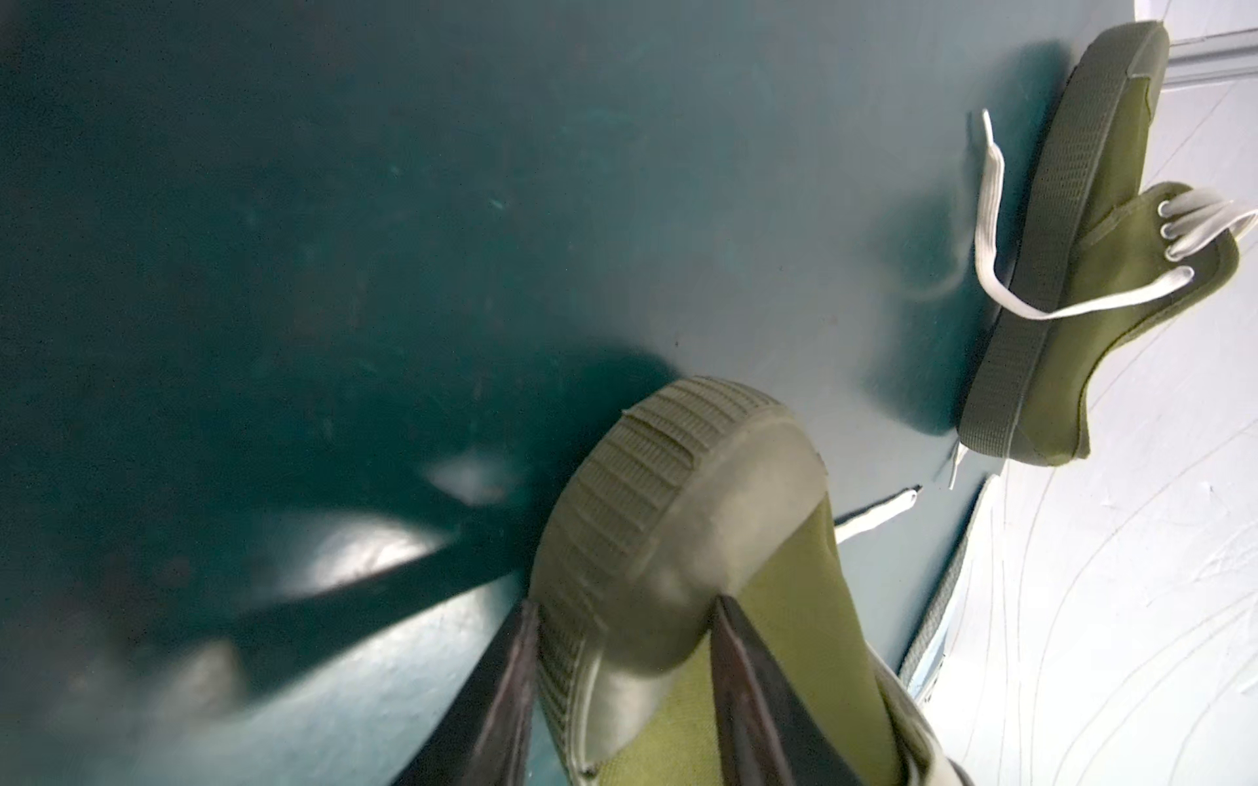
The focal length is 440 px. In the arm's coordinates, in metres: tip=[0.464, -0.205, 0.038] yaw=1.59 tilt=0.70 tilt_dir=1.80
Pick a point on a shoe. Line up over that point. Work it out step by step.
Shoe: pixel (680, 489)
Going straight down, the gripper lands at: (623, 630)
Error right in the picture ≈ 0.007 m
Error up in the picture ≈ 0.034 m
Picture right, in the arm's axes = (cos(yaw), sin(yaw)) = (cos(1.59), sin(1.59)) = (-0.019, 1.000)
Picture up, in the arm's axes = (-sin(yaw), cos(yaw)) = (-1.000, -0.019)
Move = error right × picture right + error up × picture up = 0.007 × (-0.019, 1.000) + 0.034 × (-1.000, -0.019) = (-0.034, 0.006) m
Goal = tip + move = (0.464, -0.205) + (-0.034, 0.006) = (0.430, -0.199) m
Distance to move = √((-0.034)² + 0.006²) = 0.035 m
Lined up to begin with (within 0.02 m)? 0.035 ≥ 0.02, so no
